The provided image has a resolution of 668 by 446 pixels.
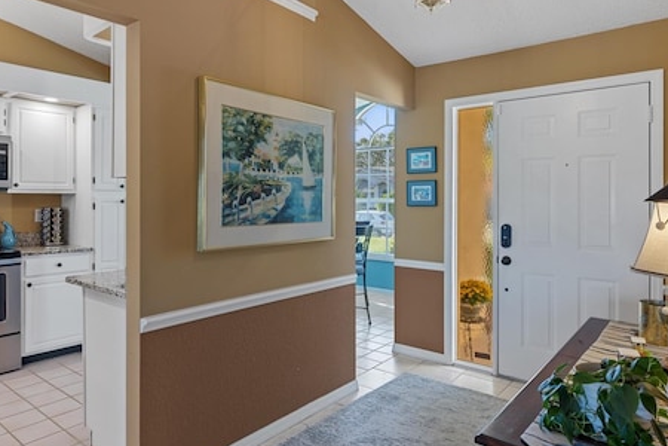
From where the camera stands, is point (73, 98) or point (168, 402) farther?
point (73, 98)

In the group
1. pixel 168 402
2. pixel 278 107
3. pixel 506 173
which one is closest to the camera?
pixel 168 402

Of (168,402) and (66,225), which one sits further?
(66,225)

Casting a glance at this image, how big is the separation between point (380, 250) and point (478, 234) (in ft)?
10.1

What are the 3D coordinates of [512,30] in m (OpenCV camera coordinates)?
(1.25, -1.35, 3.27)

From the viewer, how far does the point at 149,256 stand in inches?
82.8

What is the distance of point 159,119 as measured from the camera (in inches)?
82.8

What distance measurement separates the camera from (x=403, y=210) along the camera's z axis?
163 inches

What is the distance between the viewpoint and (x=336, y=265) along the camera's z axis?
3.25m

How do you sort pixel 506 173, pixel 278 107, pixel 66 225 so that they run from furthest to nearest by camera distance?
pixel 66 225
pixel 506 173
pixel 278 107

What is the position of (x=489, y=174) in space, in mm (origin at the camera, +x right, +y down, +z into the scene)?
(1237, -391, 3791)

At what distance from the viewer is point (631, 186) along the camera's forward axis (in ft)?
10.2

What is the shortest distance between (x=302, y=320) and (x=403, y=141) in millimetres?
1939

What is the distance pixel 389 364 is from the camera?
13.1 ft

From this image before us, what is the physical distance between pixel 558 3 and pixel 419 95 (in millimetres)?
1288

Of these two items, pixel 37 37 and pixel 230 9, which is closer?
pixel 230 9

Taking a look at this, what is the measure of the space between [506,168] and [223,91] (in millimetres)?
2262

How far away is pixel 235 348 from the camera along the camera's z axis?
2543 millimetres

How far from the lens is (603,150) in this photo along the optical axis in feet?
10.5

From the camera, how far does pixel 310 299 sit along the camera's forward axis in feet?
9.97

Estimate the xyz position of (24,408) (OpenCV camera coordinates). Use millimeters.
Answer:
(-2054, 1222, 3070)

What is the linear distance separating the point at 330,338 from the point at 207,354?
1035mm

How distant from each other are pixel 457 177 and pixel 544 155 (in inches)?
27.7
